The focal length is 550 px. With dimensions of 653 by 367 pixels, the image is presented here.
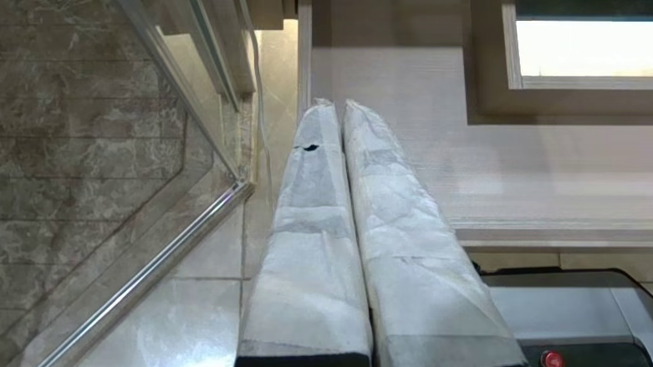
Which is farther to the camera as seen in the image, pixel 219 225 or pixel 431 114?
pixel 219 225

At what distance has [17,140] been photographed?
3.250 feet

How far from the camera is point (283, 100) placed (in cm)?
105.2

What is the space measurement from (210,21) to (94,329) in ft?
1.911

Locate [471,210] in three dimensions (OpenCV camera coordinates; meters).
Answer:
(0.201, 0.037, 0.775)

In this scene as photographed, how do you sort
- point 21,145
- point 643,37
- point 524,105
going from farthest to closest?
point 21,145
point 643,37
point 524,105

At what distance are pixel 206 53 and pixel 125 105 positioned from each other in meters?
0.391

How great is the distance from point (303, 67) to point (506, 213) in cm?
35.7

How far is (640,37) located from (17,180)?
111.3 centimetres

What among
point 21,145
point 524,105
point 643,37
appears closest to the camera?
point 524,105

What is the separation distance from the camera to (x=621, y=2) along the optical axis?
2.887 ft

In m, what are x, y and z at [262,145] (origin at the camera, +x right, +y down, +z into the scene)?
(-0.127, -0.075, 1.036)

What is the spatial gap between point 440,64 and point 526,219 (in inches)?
10.04

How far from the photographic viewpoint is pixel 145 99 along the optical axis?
3.357 feet

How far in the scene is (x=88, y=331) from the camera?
3.006 feet

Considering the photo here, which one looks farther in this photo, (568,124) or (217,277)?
(217,277)

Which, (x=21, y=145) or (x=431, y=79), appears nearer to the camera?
(x=431, y=79)

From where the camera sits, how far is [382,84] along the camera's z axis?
795 millimetres

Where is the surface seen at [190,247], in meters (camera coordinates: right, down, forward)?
(-0.251, 0.115, 0.970)

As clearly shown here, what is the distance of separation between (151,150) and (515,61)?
26.08 inches

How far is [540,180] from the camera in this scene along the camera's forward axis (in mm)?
788

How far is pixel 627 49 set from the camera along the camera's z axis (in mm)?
863

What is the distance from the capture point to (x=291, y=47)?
1.073m
